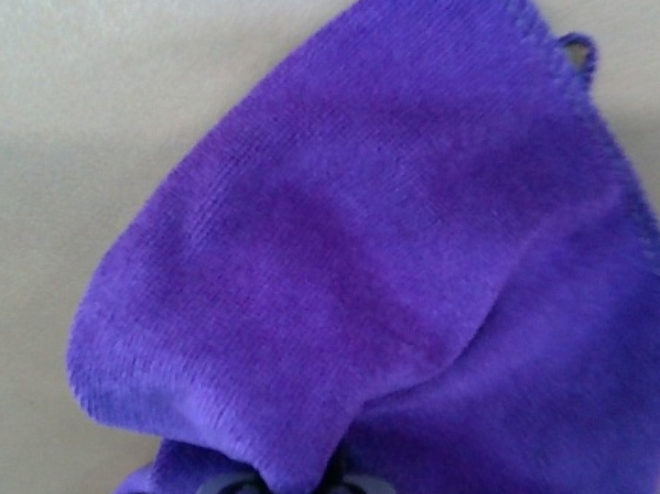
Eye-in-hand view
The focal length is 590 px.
**Question:** The surface at [621, 433] is it farther from camera than the surface at [227, 195]?
**Answer:** Yes

**Question:** dist the cloth at [406, 281] to the surface at [440, 248]? Round it.
**Answer:** 1 cm

**Question:** Is the cloth at [406, 281] at less than 6 cm from the camera?
**Answer:** No

**Question:** The surface at [612, 90]: more than 20 cm from the lens or not?
**Answer:** No

